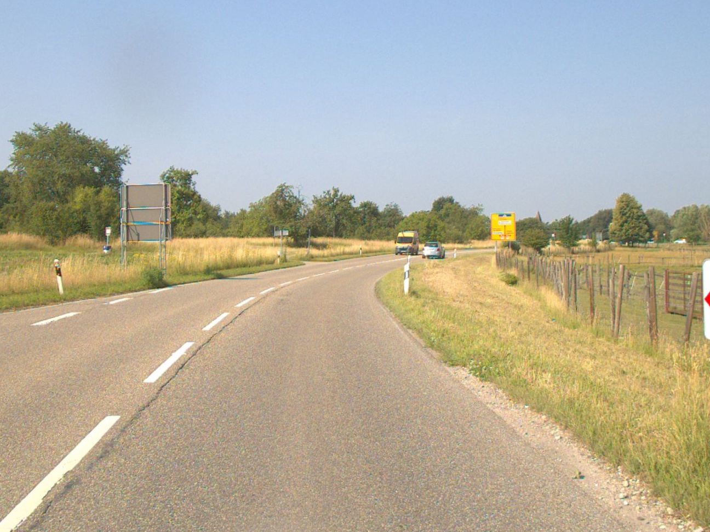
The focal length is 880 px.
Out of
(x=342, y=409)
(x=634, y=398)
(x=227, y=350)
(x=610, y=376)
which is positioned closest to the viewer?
(x=342, y=409)

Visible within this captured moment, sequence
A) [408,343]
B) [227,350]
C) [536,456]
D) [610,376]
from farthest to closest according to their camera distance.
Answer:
[408,343], [227,350], [610,376], [536,456]

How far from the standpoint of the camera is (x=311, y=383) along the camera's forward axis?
32.5 feet

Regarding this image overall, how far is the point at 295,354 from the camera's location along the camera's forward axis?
12.3 m

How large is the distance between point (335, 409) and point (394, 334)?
23.3 feet

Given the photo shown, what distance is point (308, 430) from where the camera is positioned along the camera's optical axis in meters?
7.38

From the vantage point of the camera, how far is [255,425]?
7530 mm

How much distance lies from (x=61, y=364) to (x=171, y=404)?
10.4ft

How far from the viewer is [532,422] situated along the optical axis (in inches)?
313

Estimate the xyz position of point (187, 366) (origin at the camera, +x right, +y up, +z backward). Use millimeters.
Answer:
(-2079, -1199, -10907)

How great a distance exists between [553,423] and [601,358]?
6940mm

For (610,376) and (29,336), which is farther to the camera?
(29,336)

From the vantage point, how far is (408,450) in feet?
22.0

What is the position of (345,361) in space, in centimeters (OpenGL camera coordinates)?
(-13, -121, -1179)

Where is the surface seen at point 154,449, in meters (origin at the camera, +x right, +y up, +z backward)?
(-1.50, -1.31, -6.59)

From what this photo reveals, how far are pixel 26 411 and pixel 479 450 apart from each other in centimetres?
413

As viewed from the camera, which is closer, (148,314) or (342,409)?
(342,409)

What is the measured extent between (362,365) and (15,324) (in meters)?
8.33

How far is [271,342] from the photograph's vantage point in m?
14.0

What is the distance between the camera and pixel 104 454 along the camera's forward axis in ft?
21.0

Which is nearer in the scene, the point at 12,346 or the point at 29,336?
the point at 12,346

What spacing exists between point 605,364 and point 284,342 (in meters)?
4.87

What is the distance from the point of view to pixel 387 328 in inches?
654
